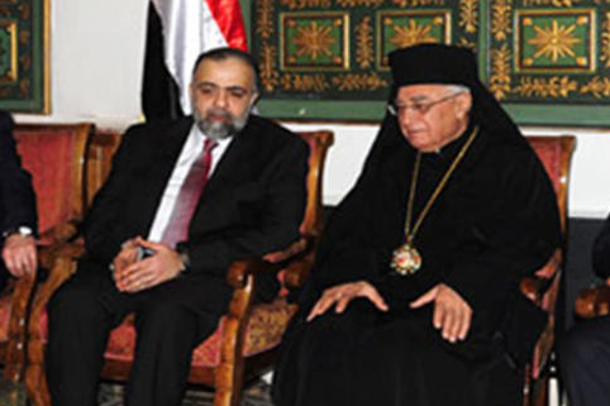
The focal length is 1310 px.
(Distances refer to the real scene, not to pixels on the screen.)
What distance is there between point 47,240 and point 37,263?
236 mm

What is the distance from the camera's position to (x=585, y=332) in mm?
3282

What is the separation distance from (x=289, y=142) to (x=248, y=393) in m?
1.22

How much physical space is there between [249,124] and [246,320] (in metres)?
0.76

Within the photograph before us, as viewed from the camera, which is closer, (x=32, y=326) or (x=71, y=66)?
(x=32, y=326)

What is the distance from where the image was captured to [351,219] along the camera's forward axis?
156 inches

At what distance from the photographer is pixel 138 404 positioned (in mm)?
3674

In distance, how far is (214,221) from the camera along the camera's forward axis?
4133 millimetres

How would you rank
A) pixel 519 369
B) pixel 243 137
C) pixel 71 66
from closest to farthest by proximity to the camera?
1. pixel 519 369
2. pixel 243 137
3. pixel 71 66

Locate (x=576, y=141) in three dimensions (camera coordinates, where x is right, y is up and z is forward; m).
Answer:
(0.89, 0.20, 4.32)

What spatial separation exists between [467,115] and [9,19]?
2.29 metres

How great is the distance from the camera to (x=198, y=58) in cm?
431

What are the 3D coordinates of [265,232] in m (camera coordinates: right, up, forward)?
(-0.12, -0.09, 4.03)

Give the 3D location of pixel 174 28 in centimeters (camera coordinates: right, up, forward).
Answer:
(-48, 64, 483)

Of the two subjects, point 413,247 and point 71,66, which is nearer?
point 413,247

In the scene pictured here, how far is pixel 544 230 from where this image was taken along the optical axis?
3829mm

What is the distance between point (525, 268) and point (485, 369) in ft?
1.28

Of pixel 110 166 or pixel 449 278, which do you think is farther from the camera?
pixel 110 166

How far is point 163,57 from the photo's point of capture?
16.0 ft

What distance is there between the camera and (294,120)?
4.91 meters

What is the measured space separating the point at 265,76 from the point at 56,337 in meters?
1.58

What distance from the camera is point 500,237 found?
148 inches

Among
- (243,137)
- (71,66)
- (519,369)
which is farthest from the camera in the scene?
(71,66)
